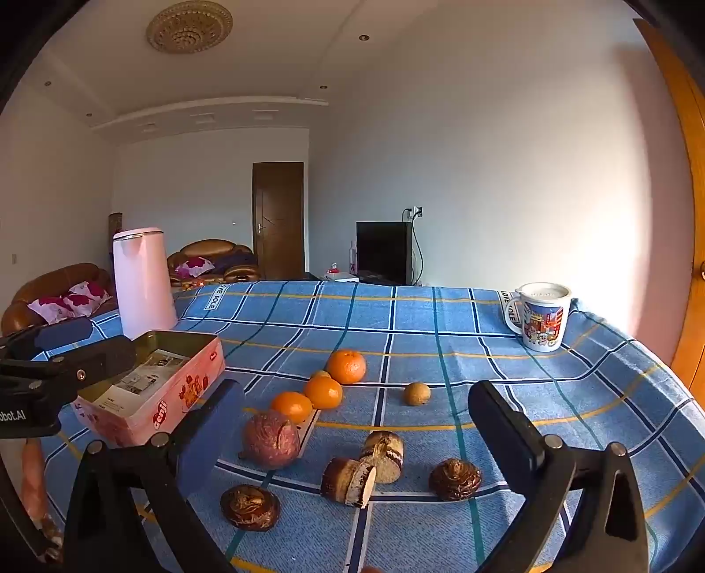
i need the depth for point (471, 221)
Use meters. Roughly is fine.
1.4

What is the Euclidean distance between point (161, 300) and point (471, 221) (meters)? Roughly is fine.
1.5

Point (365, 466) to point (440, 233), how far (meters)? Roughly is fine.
1.6

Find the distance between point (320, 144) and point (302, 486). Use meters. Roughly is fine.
4.2

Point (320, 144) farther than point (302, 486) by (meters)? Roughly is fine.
3.3

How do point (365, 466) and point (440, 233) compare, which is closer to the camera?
point (365, 466)

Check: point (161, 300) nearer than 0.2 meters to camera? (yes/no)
No

